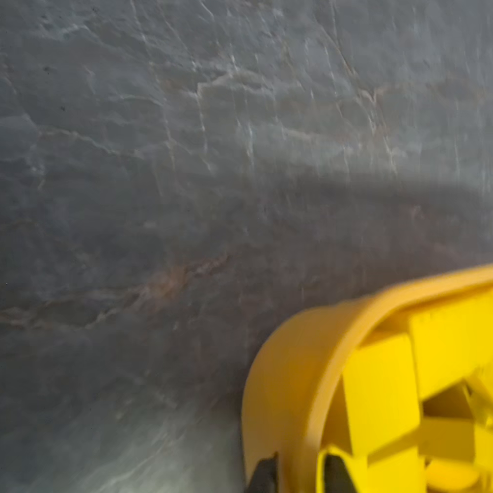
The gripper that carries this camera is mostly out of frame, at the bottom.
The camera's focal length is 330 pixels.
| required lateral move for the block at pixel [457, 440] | Right |
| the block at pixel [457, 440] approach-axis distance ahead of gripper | 1.5 in |
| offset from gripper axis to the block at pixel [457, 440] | Right 2.8 in, down 1.2 in |
